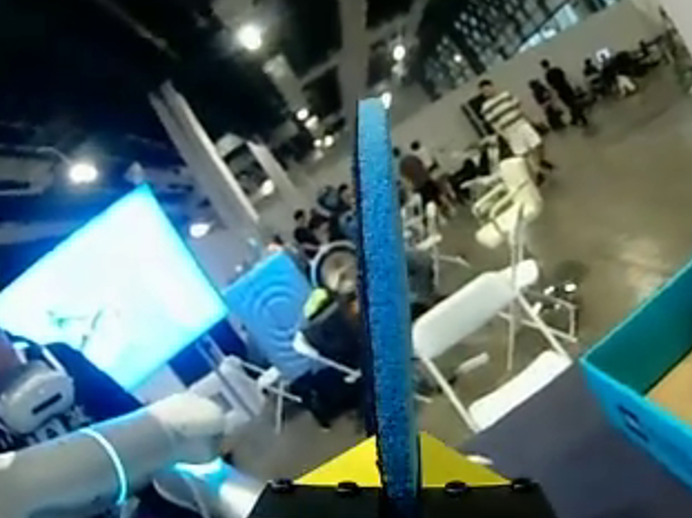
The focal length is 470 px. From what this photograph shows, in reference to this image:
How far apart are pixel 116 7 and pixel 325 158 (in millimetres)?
3771

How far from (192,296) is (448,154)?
568.7 centimetres

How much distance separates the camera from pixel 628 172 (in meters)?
3.979

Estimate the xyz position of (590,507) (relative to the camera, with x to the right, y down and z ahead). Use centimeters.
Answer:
(32.3, 34.3, 50.8)

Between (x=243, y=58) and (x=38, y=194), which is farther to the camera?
(x=243, y=58)

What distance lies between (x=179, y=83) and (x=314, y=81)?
2105mm

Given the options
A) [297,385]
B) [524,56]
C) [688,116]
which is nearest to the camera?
[297,385]

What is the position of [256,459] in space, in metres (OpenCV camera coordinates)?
(-0.772, 1.644, 3.594)

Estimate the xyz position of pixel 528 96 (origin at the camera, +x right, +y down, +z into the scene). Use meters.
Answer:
(2.766, -2.542, 6.552)

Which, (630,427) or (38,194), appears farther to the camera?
(38,194)

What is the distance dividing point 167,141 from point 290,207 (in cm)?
217.9

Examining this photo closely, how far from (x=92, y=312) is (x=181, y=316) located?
1.230ft

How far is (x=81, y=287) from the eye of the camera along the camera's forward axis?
1.650 metres

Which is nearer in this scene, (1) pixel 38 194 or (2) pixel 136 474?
(2) pixel 136 474

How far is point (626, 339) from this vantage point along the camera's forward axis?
600 millimetres

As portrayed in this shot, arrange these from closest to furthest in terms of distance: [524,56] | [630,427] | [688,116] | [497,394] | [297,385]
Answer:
[630,427], [497,394], [297,385], [688,116], [524,56]

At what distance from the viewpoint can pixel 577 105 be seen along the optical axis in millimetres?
6245

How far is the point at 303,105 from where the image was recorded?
697.3 cm

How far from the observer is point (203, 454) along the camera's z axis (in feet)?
1.988

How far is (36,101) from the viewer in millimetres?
4820

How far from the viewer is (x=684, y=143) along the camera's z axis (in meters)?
3.584

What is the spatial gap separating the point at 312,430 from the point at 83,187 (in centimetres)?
498.8

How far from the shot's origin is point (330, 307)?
9.033 feet
